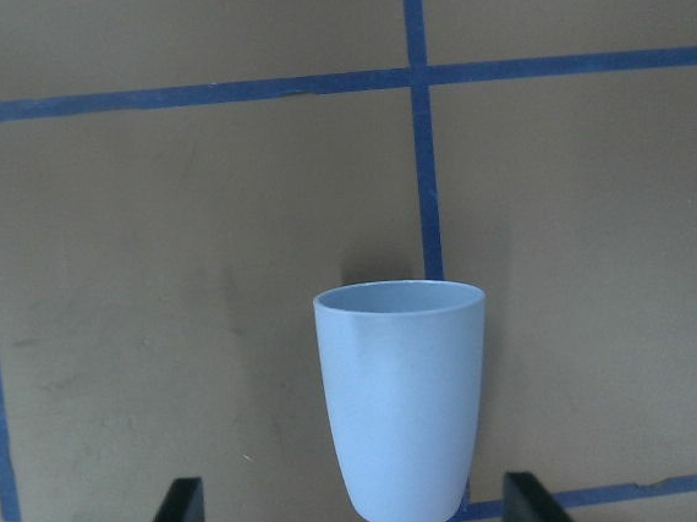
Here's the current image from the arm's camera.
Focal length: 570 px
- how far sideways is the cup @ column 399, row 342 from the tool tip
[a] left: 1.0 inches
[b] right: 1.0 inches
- [b] right: 1.0 inches
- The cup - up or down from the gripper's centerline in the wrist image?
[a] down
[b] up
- [b] up
